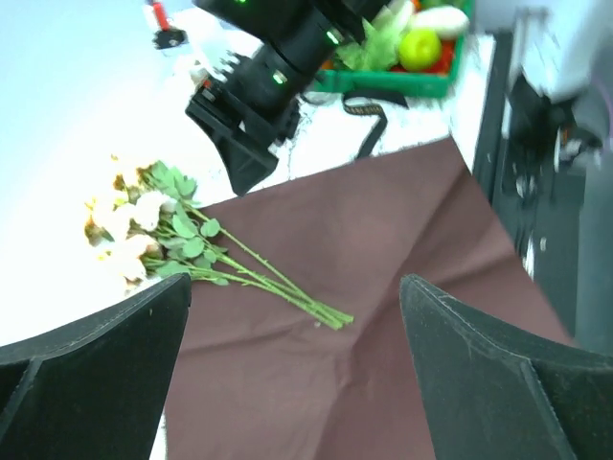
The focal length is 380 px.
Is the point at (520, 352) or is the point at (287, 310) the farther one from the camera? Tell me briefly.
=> The point at (287, 310) is deeper.
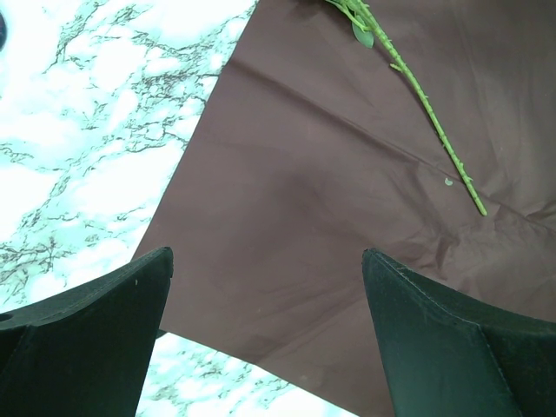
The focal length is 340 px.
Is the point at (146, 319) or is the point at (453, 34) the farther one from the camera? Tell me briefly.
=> The point at (453, 34) is deeper.
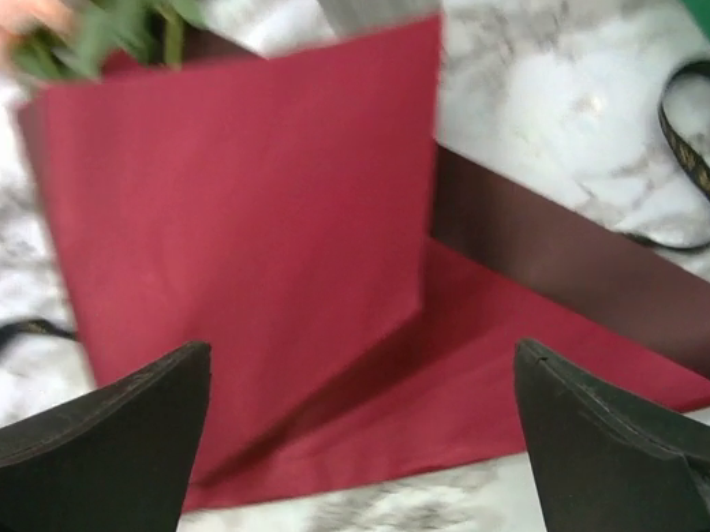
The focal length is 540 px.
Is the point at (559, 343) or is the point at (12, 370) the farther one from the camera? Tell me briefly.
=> The point at (12, 370) is deeper.
